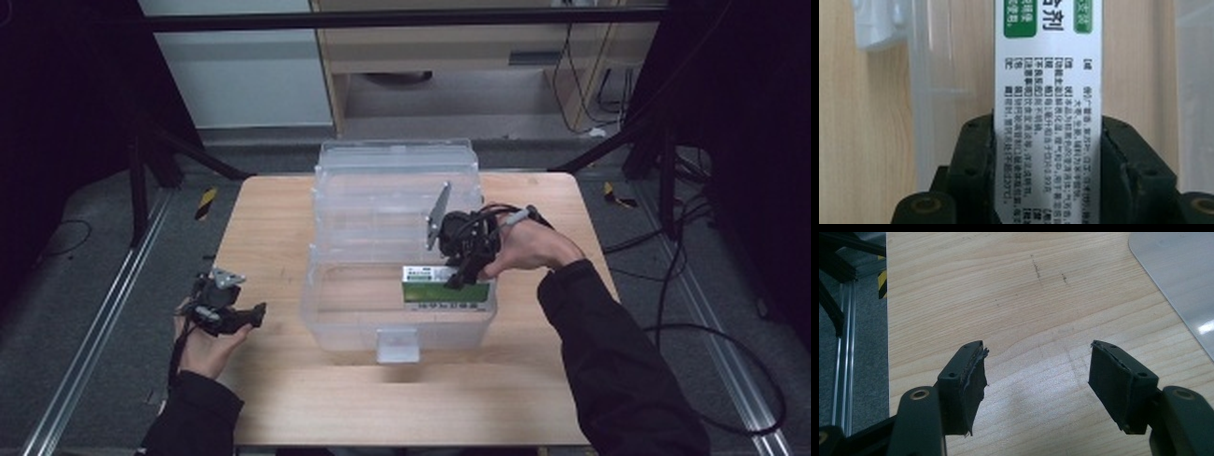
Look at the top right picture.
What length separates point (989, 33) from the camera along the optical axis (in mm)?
261

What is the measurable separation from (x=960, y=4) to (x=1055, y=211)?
20.0 cm

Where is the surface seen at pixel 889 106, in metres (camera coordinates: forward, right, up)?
(0.258, -0.090, 0.004)

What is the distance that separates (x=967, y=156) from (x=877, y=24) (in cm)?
13.8

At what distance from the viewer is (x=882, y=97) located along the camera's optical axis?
258 mm

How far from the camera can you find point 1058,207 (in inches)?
3.72

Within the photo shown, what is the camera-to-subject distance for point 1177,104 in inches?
10.56

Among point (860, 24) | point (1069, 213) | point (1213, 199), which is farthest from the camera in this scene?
point (860, 24)

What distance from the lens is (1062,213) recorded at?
0.310 ft

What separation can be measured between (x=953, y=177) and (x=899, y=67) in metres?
0.202

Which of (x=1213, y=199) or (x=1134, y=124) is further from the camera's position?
(x=1134, y=124)

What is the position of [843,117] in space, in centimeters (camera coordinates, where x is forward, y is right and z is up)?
(25.7, -12.2, -0.4)

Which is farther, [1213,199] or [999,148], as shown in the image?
[999,148]

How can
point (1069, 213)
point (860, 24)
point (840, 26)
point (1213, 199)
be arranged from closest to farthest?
point (1213, 199) → point (1069, 213) → point (860, 24) → point (840, 26)

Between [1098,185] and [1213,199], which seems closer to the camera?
[1213,199]

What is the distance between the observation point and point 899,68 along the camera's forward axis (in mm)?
258

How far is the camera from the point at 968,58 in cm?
26.0

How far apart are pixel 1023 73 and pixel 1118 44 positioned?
0.617 feet

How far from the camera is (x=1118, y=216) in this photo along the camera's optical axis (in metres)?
0.082

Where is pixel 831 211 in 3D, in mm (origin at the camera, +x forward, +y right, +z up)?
(257, -131, -70)

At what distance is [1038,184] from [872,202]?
0.201 m

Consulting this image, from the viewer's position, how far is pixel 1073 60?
3.75 inches

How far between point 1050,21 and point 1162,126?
7.88 inches
